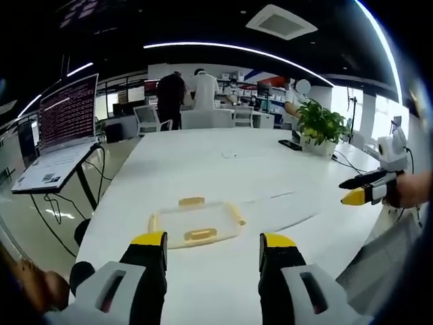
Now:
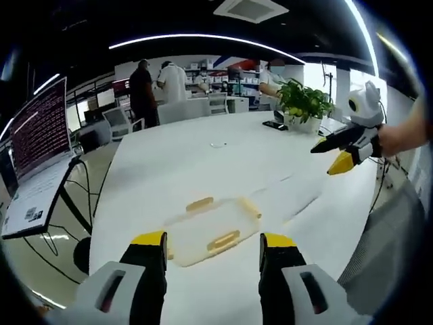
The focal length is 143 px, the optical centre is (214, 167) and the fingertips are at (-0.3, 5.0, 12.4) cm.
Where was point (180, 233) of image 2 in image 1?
[167, 222]
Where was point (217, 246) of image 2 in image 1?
[193, 238]
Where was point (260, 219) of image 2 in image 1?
[243, 226]
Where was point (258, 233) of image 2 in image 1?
[237, 237]
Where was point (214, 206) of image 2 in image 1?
[203, 207]
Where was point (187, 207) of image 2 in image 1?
[179, 201]
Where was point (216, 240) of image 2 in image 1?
[193, 231]
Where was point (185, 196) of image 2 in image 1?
[182, 194]
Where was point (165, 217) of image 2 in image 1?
[159, 207]
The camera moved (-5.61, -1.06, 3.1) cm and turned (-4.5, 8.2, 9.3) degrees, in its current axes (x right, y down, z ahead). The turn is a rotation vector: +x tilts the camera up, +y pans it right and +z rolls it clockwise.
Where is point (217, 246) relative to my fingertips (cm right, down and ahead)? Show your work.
Match in image 1: (193, 238)
Lens distortion: noticeable, but triangulation still works here
Without the rotation = (193, 238) rotated by (4.5, -8.2, -9.3) degrees = (184, 230)
Disparity in x = 184 − 217 = -33 px
Pixels from centre = 184 − 214 = -30 px
Depth = (focal length × move right − pixels from centre × move ahead) ÷ disparity = (143 × (-5.61) − (-30) × 3.1) ÷ (-33) = (-802.23 − (-93)) ÷ (-33) = -709.23 ÷ (-33) = 21.5 cm
Right of the camera ≈ 0.5 cm
Down from the camera ≈ 13.2 cm
Offset = (right, down, depth) − fingertips = (0.5, 13.2, 21.5) − (-0.3, 5.0, 12.4) = (0.8, 8.2, 9.1) cm
Would the fingertips close on that exact spot? no
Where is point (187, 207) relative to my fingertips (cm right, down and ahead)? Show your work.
Match in image 1: (179, 201)
Lens distortion: small
Without the rotation = (179, 201) rotated by (4.5, -8.2, -9.3) degrees = (163, 198)
Disparity in x = 163 − 187 = -24 px
Pixels from centre = 163 − 214 = -51 px
Depth = (focal length × move right − pixels from centre × move ahead) ÷ disparity = (143 × (-5.61) − (-51) × 3.1) ÷ (-24) = (-802.23 − (-158.1)) ÷ (-24) = -644.13 ÷ (-24) = 26.8 cm
Right of the camera ≈ -5.3 cm
Down from the camera ≈ 7.7 cm
Offset = (right, down, depth) − fingertips = (-5.3, 7.7, 26.8) − (-0.3, 5.0, 12.4) = (-5.0, 2.7, 14.4) cm
Would the fingertips close on that exact spot? no
